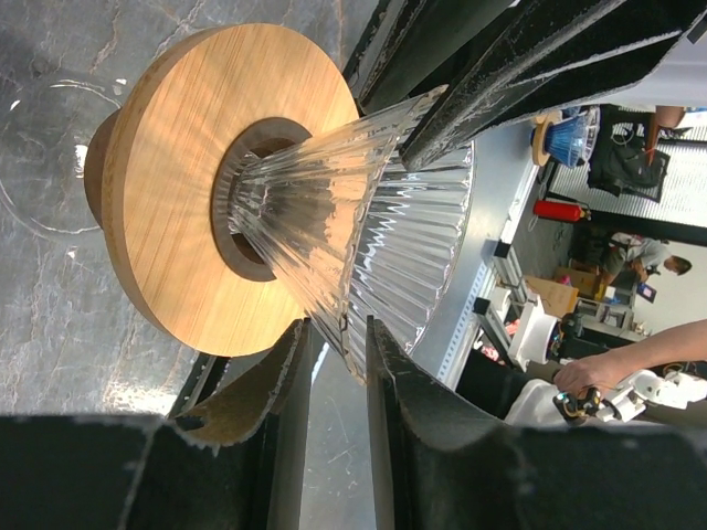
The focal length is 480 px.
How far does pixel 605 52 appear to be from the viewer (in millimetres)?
128

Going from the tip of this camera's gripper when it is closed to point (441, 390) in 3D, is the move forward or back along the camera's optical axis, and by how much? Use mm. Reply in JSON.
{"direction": "back", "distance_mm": 60}

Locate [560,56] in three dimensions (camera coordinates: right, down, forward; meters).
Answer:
(0.055, -0.056, 0.128)

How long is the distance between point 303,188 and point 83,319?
19.8 centimetres

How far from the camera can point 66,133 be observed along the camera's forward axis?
0.245 metres

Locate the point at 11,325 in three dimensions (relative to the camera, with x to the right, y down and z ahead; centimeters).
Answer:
(-17.9, 3.2, 24.4)

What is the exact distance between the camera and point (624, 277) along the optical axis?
543.0cm

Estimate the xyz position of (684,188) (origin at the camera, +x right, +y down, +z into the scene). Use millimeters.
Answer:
(2545, -592, 3704)

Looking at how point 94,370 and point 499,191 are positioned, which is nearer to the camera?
point 94,370

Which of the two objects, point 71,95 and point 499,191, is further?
point 499,191

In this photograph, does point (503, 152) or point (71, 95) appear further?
point (503, 152)

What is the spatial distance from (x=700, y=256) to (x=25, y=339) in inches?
194.12

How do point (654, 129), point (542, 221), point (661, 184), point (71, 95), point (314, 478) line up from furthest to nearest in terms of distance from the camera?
point (542, 221)
point (661, 184)
point (654, 129)
point (314, 478)
point (71, 95)

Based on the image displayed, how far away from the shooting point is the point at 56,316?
26.2cm

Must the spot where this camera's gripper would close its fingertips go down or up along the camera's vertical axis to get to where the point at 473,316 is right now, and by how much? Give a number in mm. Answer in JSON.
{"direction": "down", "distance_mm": 73}

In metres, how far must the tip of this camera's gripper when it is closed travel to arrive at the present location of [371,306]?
0.032

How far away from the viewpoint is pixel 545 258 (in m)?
4.896

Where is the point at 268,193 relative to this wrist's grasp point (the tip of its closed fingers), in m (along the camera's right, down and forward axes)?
(-0.023, -0.043, 0.011)

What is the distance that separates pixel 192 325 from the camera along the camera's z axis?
157mm

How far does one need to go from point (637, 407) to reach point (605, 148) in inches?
133.12

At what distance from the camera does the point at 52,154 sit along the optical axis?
241 millimetres

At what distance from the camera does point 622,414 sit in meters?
0.971

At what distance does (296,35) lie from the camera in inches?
6.52

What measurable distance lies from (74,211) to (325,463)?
0.407m

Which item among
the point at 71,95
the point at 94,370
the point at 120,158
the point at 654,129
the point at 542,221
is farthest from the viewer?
the point at 542,221

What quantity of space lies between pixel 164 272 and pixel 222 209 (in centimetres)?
2.8

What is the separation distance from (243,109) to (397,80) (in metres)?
0.050
